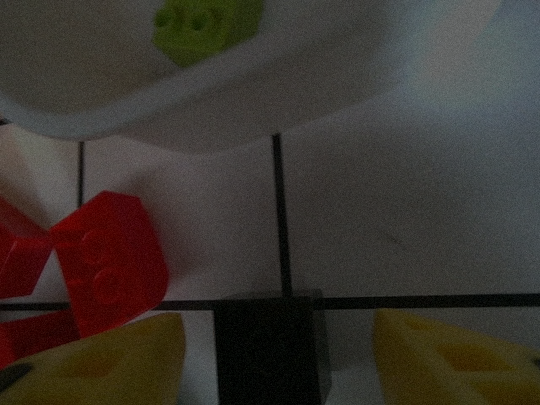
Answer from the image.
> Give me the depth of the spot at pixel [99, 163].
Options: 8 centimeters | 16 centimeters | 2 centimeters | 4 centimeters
16 centimeters
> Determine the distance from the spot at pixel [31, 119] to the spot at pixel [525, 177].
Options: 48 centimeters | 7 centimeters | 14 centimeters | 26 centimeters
14 centimeters
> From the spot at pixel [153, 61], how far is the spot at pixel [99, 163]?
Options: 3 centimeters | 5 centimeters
5 centimeters
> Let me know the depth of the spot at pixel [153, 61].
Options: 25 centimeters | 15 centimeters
15 centimeters
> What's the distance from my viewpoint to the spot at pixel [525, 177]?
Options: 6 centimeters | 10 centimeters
10 centimeters
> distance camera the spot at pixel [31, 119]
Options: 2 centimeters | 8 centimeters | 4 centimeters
8 centimeters
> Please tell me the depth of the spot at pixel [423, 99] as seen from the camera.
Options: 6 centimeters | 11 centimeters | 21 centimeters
11 centimeters
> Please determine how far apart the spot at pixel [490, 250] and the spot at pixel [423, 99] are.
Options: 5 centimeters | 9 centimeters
5 centimeters
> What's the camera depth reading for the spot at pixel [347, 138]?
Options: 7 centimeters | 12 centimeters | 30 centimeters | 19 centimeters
12 centimeters
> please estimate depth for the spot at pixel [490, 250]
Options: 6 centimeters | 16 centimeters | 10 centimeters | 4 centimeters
10 centimeters
